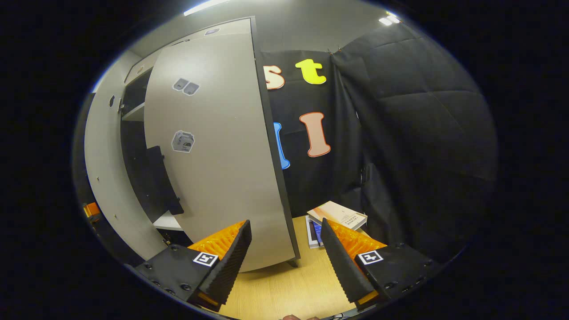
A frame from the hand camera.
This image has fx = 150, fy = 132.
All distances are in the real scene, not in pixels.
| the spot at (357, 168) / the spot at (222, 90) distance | 93 centimetres |
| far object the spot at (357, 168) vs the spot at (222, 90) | the spot at (357, 168) |
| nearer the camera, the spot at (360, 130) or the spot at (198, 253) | the spot at (198, 253) |
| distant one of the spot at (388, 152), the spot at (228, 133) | the spot at (388, 152) |
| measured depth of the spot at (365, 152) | 86 centimetres |
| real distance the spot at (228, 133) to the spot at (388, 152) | 81 centimetres |
